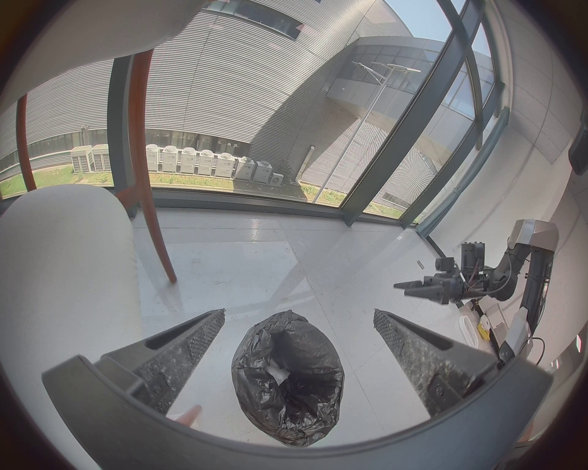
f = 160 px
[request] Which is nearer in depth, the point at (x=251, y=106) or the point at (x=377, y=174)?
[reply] The point at (x=251, y=106).
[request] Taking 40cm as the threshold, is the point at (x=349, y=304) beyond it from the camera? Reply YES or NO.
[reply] YES.
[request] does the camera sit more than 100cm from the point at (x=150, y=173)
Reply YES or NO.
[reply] NO.
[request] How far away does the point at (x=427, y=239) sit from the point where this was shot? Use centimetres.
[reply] Around 242.2cm.
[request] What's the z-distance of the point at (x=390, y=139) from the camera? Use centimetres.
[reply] Around 92.4cm.
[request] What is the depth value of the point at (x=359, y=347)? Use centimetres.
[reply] Around 58.6cm.
